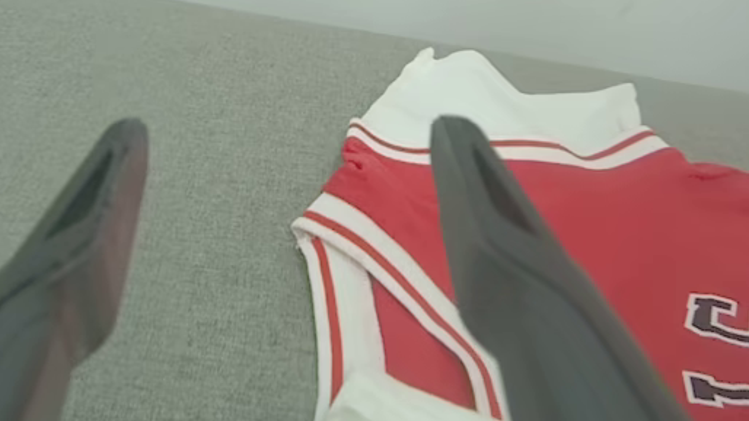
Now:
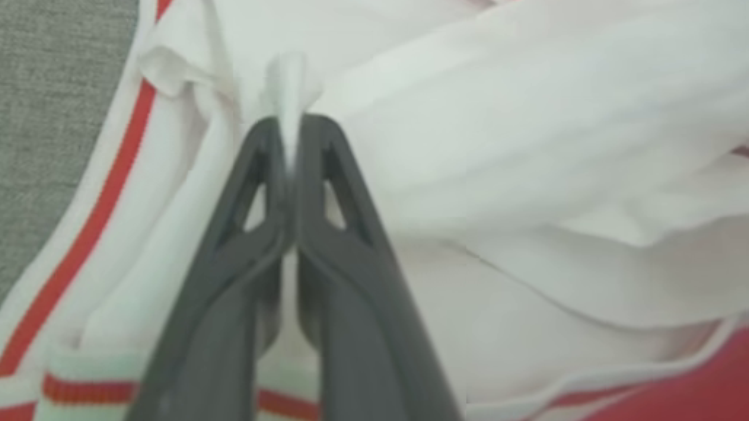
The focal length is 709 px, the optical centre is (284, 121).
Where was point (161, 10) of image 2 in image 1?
[335, 391]
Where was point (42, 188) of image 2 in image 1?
out of view
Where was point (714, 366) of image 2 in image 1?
out of view
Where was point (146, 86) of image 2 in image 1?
out of view
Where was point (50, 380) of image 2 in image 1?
out of view
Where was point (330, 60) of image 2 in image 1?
out of view
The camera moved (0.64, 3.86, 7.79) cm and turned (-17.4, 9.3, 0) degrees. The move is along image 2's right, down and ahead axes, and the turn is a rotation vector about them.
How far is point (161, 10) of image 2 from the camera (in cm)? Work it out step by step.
Match in image 1: (335, 391)
Lens distortion: small
Corrected for the turn = (335, 391) rotated by (17.4, -9.3, 0) degrees = (219, 164)
Shift in y = 164 - 10 = 154 px
Pixels from centre = 164 - 121 = 43 px
Depth = (focal length * move down - pixels from centre * move ahead) / shift = (709 * 3.86 - 43 * 7.79) / 154 = (2736.74 - 334.97) / 154 = 2401.77 / 154 = 15.6 cm
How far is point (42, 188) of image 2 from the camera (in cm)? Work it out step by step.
Match in image 1: out of view, so can't triangulate
Depth ~ 13.2 cm
